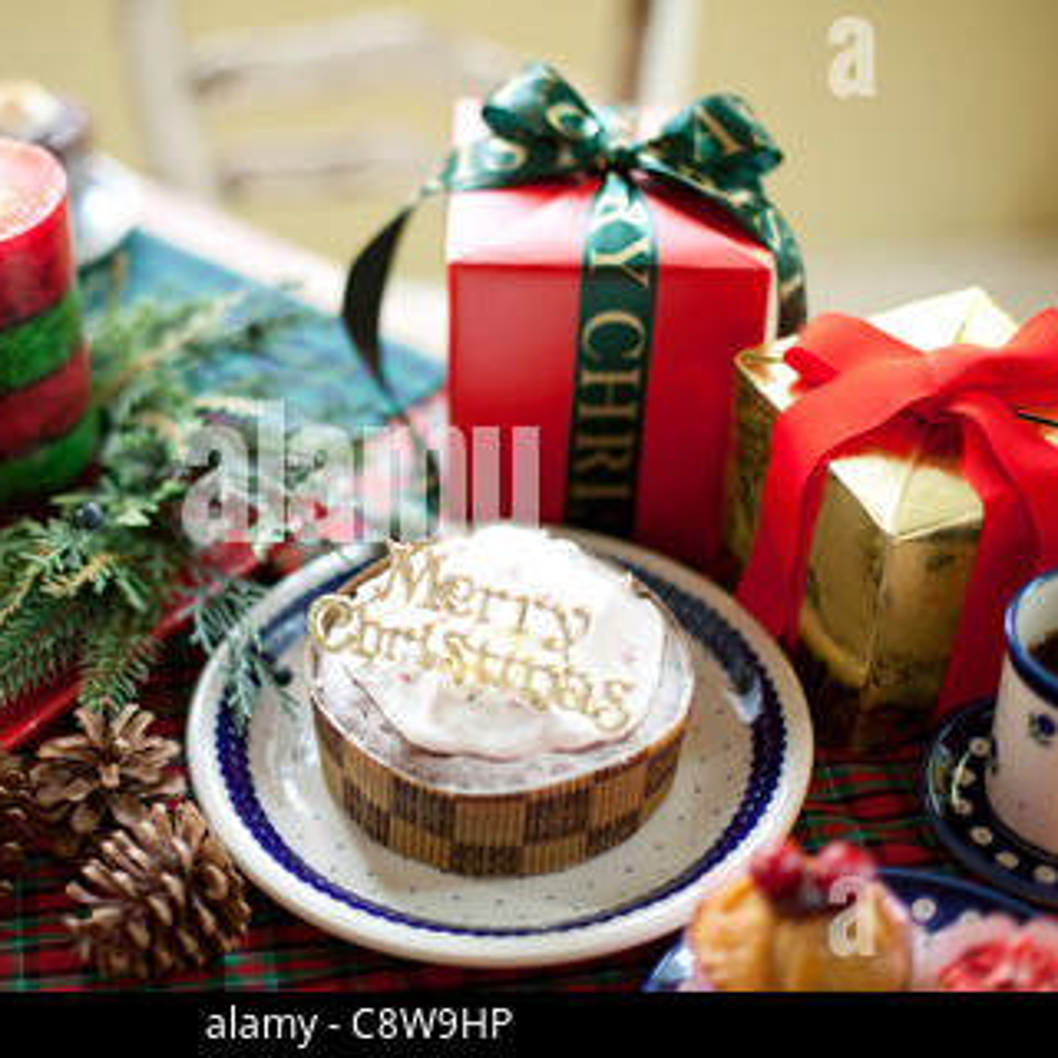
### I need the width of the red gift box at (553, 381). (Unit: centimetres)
13.6 centimetres.

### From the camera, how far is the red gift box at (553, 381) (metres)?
0.990 metres.

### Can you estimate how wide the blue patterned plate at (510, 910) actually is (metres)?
0.220 metres.

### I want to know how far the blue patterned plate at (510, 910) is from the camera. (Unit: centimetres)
88.0 centimetres.

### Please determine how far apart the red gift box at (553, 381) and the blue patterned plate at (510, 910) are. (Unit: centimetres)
22.6 centimetres.

